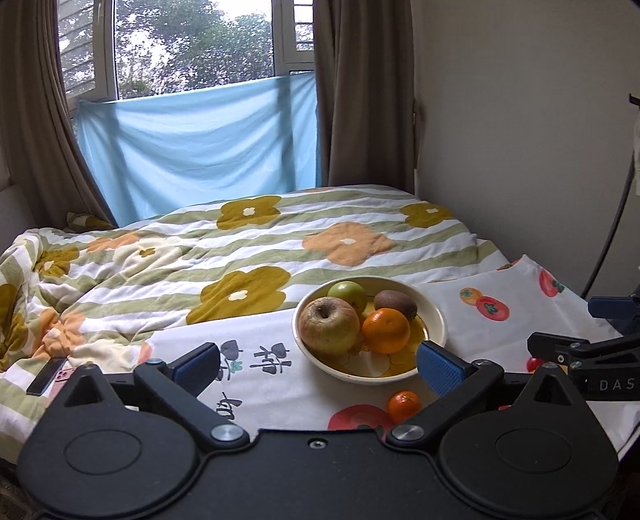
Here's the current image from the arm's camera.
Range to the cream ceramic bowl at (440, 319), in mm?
About 384 mm from the camera.
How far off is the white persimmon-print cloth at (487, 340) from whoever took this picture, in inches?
It's about 15.2 in away.
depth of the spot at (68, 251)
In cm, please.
I'd say 94.3 cm.
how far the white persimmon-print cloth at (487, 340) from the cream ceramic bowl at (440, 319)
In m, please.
I'd say 0.089 m.
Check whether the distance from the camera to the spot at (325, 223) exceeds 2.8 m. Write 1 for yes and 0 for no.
0
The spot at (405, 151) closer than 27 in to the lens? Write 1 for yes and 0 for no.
0
